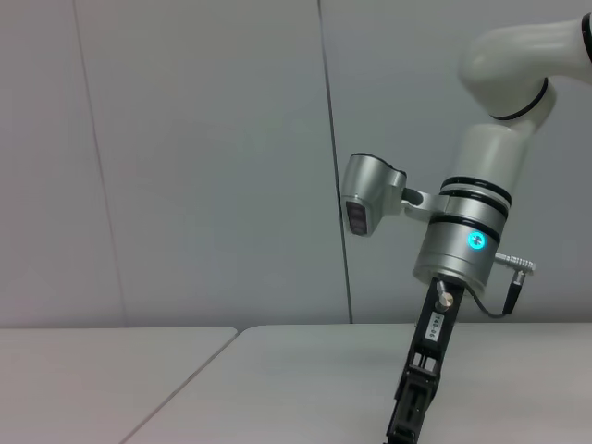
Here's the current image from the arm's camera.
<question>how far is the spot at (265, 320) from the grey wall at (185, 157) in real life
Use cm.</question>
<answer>That's roughly 27.2 cm.</answer>
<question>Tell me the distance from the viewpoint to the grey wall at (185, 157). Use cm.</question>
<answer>The camera is 83.4 cm from the grey wall at (185, 157).</answer>
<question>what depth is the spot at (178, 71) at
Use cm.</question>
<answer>Roughly 81.0 cm.</answer>
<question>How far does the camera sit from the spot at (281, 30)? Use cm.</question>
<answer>76.0 cm.</answer>
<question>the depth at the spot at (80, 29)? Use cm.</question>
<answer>It's 83.4 cm away.</answer>
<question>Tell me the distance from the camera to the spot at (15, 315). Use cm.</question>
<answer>About 97.0 cm.</answer>
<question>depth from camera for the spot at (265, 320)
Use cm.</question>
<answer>About 85.4 cm.</answer>
